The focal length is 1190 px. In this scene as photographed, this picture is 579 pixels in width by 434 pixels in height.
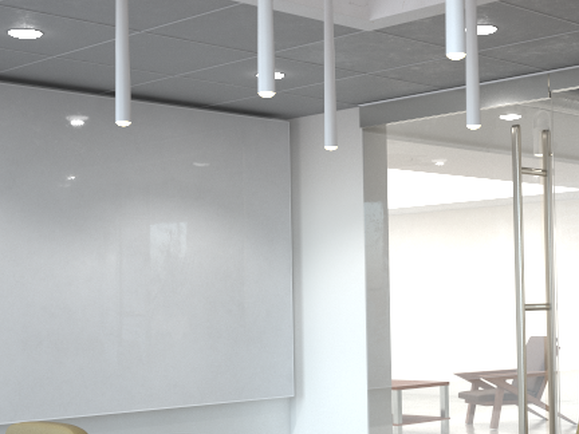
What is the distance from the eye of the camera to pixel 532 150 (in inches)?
351

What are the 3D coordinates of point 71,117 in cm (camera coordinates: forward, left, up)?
(930, 164, 75)

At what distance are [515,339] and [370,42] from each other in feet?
8.68

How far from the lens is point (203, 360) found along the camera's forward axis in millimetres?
9965

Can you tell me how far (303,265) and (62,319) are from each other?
2503 mm

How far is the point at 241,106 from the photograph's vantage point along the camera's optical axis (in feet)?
33.9

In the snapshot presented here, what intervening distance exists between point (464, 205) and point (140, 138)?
8.68 feet

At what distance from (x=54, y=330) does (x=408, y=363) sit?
2.83 metres

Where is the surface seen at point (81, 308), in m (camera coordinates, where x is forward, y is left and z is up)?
(9.23, 1.57, -0.70)

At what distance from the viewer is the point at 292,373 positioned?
10620 mm

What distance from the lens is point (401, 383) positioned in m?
9.81

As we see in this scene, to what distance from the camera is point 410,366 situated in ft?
32.0

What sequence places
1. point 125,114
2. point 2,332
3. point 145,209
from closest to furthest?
point 125,114 → point 2,332 → point 145,209

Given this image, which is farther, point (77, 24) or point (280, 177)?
point (280, 177)

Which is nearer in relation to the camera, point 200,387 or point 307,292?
point 200,387

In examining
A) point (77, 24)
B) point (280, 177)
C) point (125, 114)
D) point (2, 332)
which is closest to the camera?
point (125, 114)

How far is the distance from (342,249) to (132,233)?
75.1 inches

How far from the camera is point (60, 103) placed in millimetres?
9243

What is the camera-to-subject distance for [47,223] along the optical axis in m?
9.09

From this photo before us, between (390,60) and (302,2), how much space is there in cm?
173

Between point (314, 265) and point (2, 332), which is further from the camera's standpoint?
point (314, 265)

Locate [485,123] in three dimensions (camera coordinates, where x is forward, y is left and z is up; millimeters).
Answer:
(9266, -1541, 734)

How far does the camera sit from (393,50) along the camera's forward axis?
8101mm
